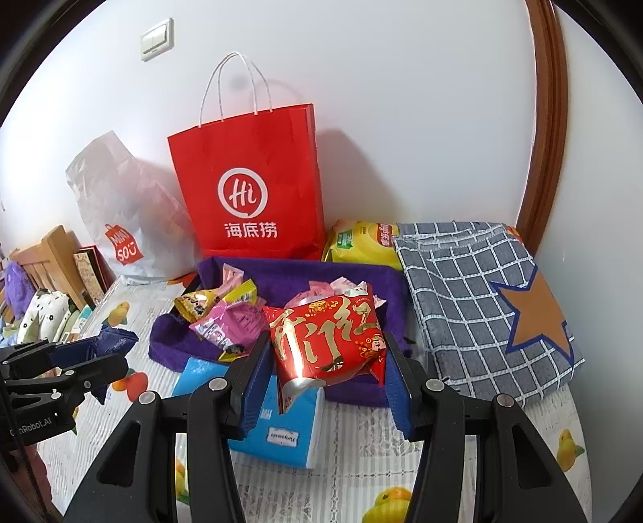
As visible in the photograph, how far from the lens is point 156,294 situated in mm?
403

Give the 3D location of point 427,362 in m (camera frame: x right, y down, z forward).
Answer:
(0.120, 0.106, 0.266)

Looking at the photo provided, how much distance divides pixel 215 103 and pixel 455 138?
1.504 ft

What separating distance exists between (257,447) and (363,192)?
1.443ft

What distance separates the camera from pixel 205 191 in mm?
346

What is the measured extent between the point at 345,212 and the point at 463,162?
26.5 cm

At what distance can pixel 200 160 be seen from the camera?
0.31 metres

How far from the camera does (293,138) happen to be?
11.15 inches

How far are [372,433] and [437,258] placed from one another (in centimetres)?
28.8

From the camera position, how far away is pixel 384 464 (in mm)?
192

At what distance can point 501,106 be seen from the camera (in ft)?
1.01

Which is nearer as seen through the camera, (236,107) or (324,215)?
(236,107)

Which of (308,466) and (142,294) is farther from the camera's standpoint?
(142,294)

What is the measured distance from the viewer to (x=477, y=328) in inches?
11.21

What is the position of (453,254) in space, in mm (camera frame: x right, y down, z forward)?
(217, -34, 384)

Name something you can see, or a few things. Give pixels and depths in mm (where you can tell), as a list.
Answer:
- tablecloth (362, 443): 214 mm
- tissue pack (273, 423): 184 mm
- blue snack packet (117, 338)

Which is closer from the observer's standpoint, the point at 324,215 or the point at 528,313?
the point at 528,313

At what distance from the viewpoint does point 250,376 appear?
0.08m
